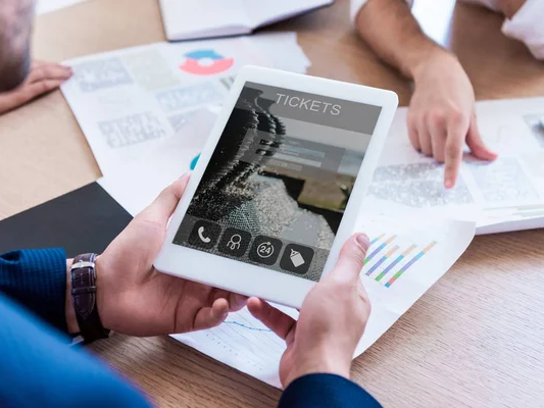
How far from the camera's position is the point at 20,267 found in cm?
55

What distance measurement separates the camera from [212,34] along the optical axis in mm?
937

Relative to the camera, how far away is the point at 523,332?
0.54 meters

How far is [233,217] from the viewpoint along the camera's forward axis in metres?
0.55

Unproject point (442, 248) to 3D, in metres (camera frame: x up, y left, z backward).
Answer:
(-0.04, -0.17, -0.60)

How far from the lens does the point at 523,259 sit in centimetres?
61

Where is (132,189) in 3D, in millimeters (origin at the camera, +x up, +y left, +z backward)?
(17, 161, -694)

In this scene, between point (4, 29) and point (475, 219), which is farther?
point (475, 219)

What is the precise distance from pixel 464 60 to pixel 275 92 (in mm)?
402

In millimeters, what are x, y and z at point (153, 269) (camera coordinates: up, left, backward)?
(-63, 113, -572)

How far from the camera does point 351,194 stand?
0.54 metres

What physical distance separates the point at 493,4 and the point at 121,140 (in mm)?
631

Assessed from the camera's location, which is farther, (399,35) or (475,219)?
(399,35)

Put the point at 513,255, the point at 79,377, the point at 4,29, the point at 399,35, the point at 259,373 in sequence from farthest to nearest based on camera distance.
the point at 399,35 > the point at 513,255 > the point at 259,373 > the point at 4,29 > the point at 79,377

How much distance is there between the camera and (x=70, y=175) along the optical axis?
718mm

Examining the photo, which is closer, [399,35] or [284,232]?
[284,232]

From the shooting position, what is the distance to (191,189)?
57cm

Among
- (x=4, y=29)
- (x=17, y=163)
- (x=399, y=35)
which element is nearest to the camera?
(x=4, y=29)

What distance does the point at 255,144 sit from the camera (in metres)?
0.58

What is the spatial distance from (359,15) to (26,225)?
591 millimetres

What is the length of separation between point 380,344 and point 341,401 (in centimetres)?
12

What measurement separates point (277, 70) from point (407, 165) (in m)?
0.21

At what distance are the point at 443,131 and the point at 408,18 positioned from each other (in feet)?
0.95
